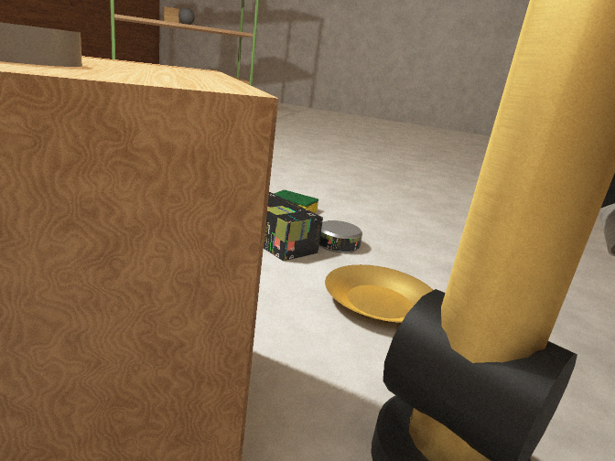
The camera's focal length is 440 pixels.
### Tell me the depth offset from point (204,359) to the can at (340,236). I need it in millimetres.
544

### Can you measure the can at (340,236) to the plate at (375,291), in millimetres?
150

### What's the depth to the plate at (375,291), in millimetres?
675

### Estimate the distance from the camera to point (258,338). I need it in millimetres.
527

### Which is nearer to the camera, would you say: point (588,202) or point (382,455)?
point (588,202)

### Distance of point (285,441) from the lens, in millimetres?
391

### Quick one: point (588,254) or point (479,185), which is farther out from the camera?
point (588,254)

